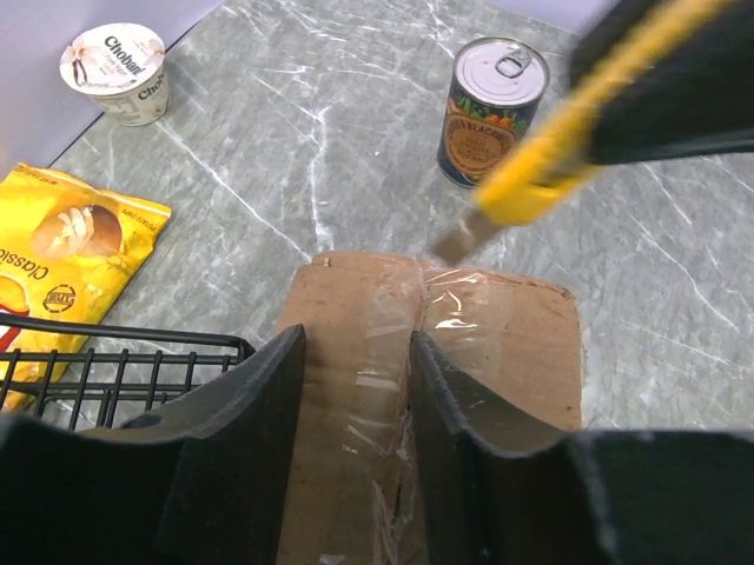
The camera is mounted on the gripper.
- Side offset from my fingertips to the yellow bag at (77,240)?
[A] left: 0.249 m [B] right: 0.249 m
- A
- In 3D, how far are the fingertips from the tin can at (501,77)?
[A] 0.531 m [B] 0.292 m
- B
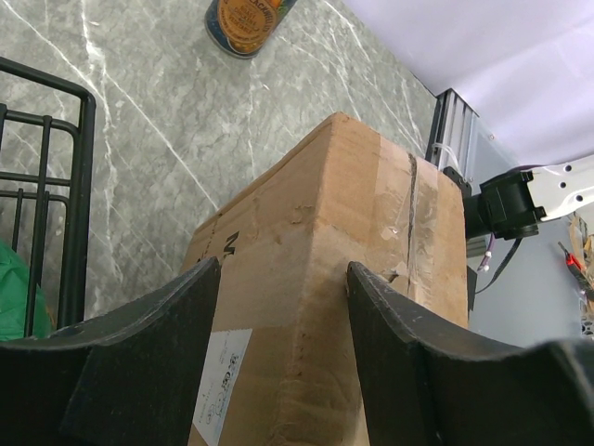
- Side offset from my fingertips to the box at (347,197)?
[A] right: 0.028 m [B] left: 0.028 m
- A
- In 3D, how far are the fingertips from the tin can?
[A] 0.613 m [B] 0.335 m [C] 1.123 m [D] 2.057 m
- B
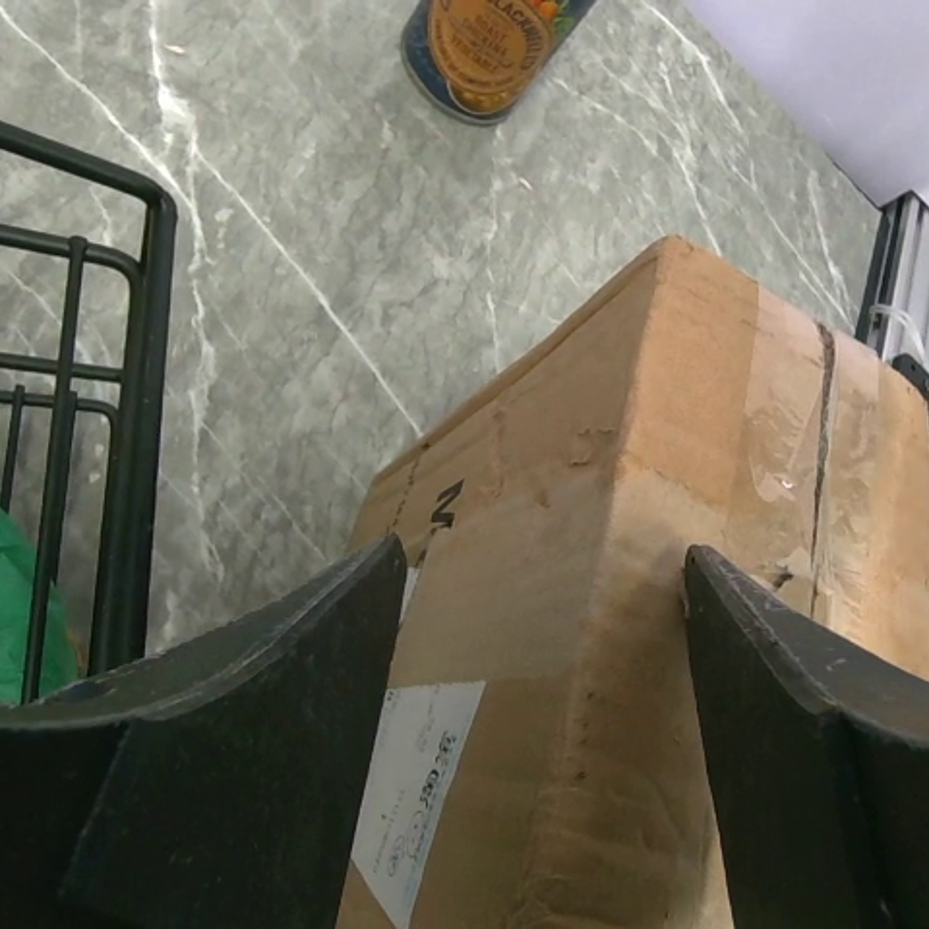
- Side offset from my fingertips to the box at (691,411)?
[A] left: 0.032 m [B] right: 0.032 m
- B
- In 3D, how far are the fingertips from the tin can?
[A] 0.336 m [B] 0.781 m [C] 0.512 m [D] 1.192 m
- A
